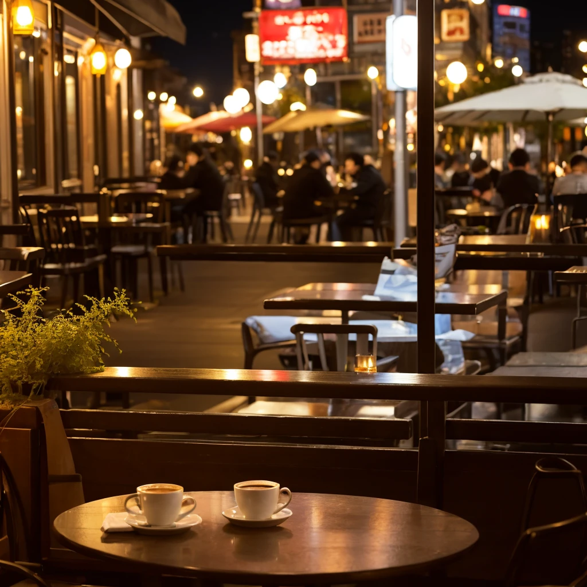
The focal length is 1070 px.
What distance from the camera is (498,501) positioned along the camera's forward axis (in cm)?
312

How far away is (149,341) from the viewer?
8375 mm

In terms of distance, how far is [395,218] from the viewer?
416 inches

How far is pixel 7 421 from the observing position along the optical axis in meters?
3.07

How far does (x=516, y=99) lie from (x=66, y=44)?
6068mm

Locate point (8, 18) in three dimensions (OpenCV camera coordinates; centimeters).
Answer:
(-255, -246, 956)

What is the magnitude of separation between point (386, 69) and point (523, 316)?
12.2 feet

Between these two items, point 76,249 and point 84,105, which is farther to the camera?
point 84,105

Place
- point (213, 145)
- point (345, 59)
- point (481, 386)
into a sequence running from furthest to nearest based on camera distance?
1. point (213, 145)
2. point (345, 59)
3. point (481, 386)

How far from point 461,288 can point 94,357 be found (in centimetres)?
327

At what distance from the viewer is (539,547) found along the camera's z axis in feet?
10.3

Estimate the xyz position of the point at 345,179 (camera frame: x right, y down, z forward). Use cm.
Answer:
(132, -289, 2705)

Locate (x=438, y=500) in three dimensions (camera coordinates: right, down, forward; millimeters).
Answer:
(411, 589, 3045)

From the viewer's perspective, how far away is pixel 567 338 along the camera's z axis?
27.7ft

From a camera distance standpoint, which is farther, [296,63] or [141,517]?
[296,63]

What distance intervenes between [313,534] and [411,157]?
785 inches

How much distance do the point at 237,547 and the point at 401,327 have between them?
12.8 ft

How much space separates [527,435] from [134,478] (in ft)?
3.97

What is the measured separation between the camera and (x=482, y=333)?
711 cm

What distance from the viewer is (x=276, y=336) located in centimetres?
609

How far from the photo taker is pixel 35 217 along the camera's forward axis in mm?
11625

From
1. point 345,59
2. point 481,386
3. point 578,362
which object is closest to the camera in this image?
point 481,386

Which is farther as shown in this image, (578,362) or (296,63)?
(296,63)
